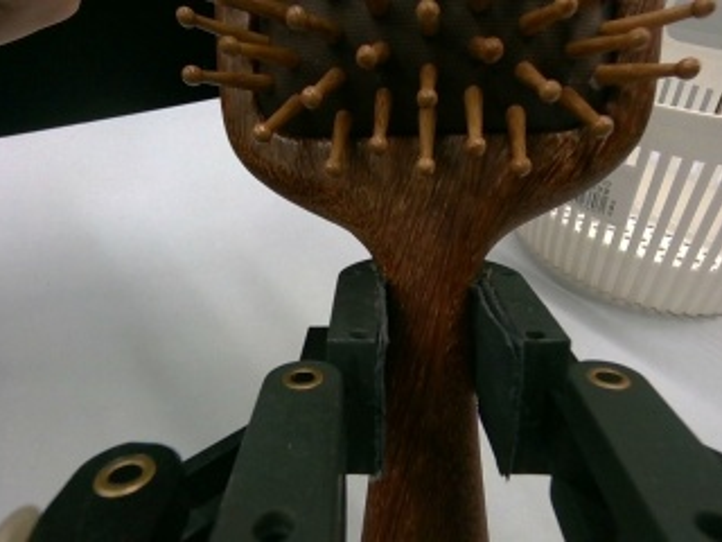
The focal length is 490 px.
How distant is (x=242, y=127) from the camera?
87 mm

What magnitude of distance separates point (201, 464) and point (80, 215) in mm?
316

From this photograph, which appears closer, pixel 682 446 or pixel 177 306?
pixel 682 446

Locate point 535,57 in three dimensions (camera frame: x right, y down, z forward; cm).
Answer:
(2.8, -3.4, 7.7)

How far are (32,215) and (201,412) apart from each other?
0.220 metres

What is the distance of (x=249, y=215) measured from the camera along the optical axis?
1.064ft

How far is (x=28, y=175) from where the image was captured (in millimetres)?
378

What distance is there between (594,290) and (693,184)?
0.074 meters

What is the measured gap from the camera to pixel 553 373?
0.225 feet

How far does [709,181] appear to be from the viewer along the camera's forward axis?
0.626 feet

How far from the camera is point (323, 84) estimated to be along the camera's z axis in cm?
7.9

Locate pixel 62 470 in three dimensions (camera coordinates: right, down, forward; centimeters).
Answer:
(-10.8, 7.3, 18.2)

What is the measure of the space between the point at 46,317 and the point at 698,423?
299 millimetres

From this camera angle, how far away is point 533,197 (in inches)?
3.22

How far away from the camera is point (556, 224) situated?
0.250 metres

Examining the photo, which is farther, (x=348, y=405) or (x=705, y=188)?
(x=705, y=188)

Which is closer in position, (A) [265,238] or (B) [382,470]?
(B) [382,470]

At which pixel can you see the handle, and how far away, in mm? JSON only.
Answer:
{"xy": [429, 373], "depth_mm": 82}
